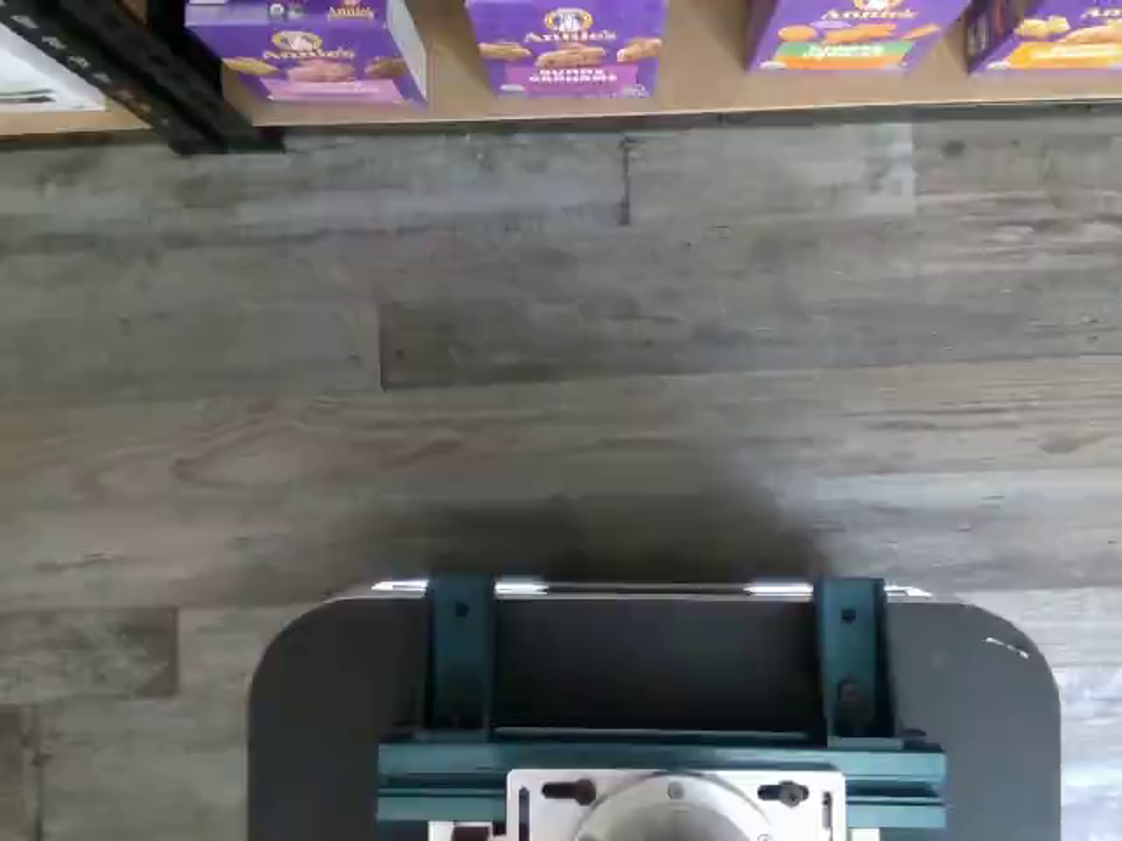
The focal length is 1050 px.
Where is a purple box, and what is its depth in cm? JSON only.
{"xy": [298, 51], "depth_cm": 77.6}
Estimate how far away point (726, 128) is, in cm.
98.9
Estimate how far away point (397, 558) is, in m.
0.99
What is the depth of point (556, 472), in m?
0.99
